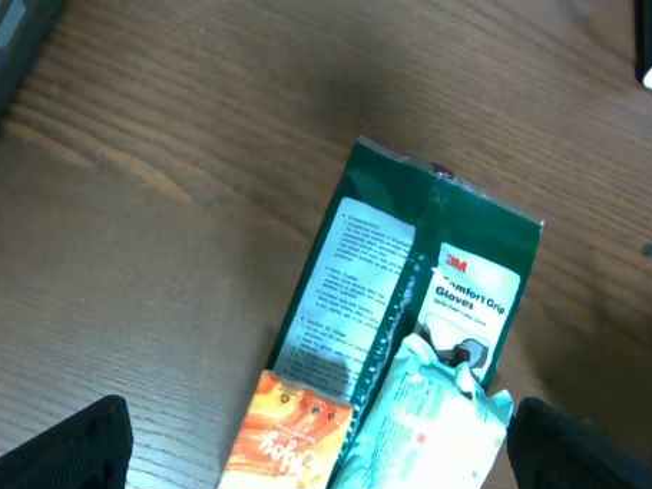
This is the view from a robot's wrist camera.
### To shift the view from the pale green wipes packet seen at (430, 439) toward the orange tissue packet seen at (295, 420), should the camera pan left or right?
left

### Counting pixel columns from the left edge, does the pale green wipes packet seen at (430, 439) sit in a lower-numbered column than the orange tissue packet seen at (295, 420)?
no

